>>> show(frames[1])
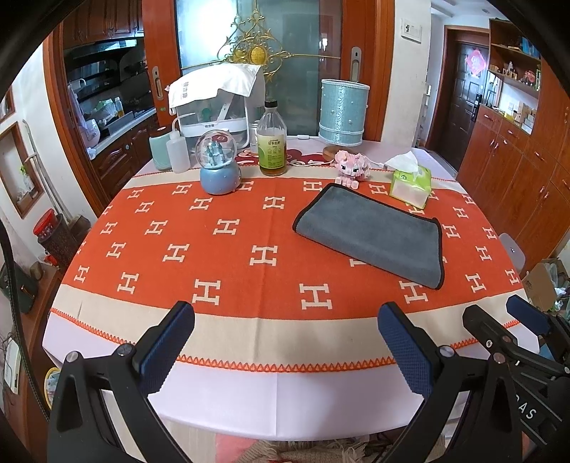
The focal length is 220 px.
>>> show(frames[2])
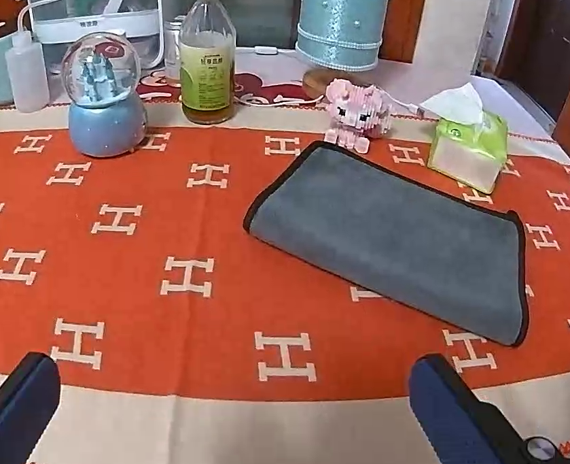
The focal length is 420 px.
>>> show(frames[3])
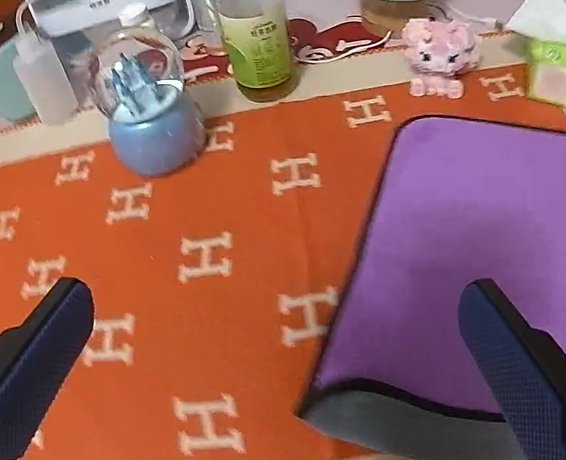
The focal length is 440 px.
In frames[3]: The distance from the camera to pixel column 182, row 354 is 33.8 centimeters.
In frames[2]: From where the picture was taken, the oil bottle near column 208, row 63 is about 48.9 centimeters away.
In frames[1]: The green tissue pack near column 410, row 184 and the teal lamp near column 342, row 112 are 25.5 centimeters apart.
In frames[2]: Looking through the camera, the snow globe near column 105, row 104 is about 43.9 centimeters away.
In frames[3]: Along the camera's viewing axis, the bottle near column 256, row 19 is 39.5 centimeters out.
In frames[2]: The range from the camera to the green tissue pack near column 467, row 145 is 49.6 centimeters.
